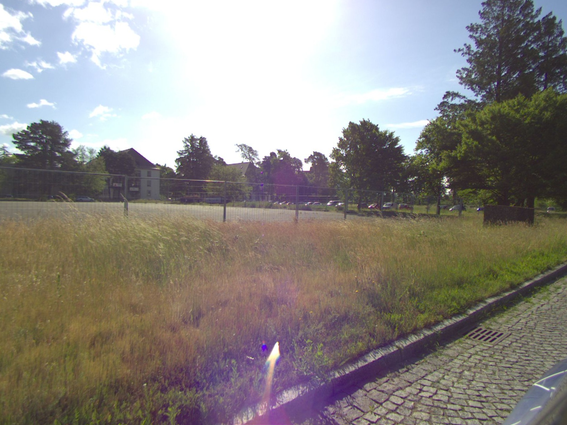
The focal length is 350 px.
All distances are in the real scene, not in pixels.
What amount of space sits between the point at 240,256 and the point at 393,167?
38389 mm

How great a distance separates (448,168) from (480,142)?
3.26 metres

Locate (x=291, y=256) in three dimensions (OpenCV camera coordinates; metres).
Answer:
(0.15, 0.84, 7.10)

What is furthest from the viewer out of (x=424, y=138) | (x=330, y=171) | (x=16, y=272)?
(x=330, y=171)

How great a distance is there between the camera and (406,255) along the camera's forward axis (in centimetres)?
635

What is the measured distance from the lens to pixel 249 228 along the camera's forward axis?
8542mm

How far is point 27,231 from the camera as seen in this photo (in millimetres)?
5215

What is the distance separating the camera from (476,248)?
8.36m

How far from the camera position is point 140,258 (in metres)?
5.18

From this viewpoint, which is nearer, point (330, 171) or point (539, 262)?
point (539, 262)

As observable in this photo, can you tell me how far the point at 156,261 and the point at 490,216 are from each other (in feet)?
54.9

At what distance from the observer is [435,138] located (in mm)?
38988

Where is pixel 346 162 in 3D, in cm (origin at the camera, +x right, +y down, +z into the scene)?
(814, -621, 4647)

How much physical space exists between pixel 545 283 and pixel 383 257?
3.85m

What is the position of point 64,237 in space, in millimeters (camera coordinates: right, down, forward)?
(-3453, 387, 5373)

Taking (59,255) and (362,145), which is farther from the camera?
(362,145)

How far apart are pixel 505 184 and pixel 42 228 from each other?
33653 mm

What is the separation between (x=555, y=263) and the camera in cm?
921

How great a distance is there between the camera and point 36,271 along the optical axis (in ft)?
14.9

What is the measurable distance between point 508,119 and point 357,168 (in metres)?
17.1

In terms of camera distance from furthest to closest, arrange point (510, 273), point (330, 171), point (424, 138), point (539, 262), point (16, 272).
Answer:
1. point (330, 171)
2. point (424, 138)
3. point (539, 262)
4. point (510, 273)
5. point (16, 272)

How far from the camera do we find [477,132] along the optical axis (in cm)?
3336

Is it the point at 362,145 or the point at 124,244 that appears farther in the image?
the point at 362,145
